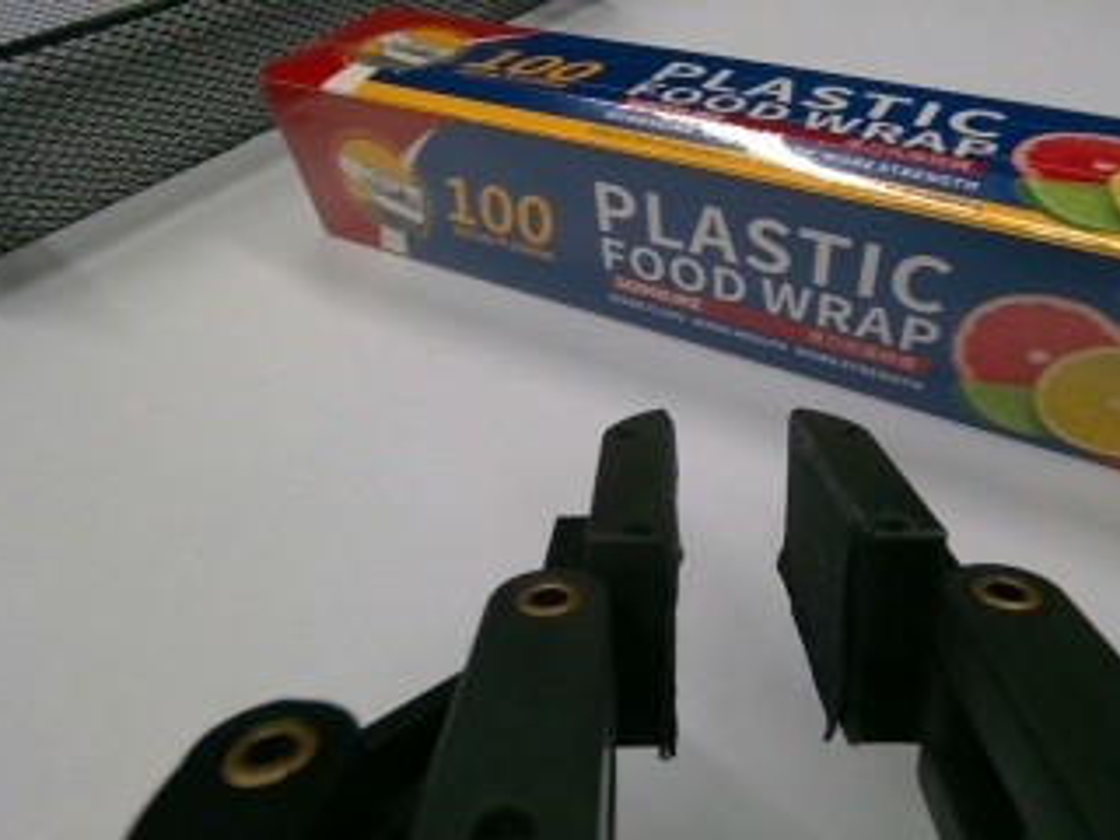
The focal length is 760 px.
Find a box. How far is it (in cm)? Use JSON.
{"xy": [1111, 288], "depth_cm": 14.2}
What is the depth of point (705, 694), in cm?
14.4
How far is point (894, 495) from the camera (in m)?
0.080
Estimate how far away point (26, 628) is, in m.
0.160
